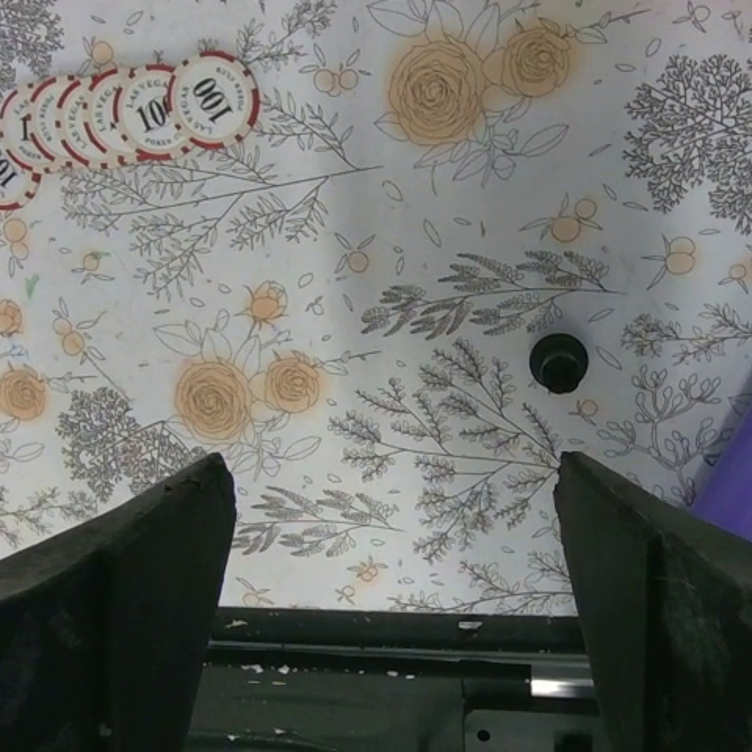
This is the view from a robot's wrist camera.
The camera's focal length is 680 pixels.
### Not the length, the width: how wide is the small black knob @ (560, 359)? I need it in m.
0.024m

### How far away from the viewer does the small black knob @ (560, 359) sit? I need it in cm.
28.2cm

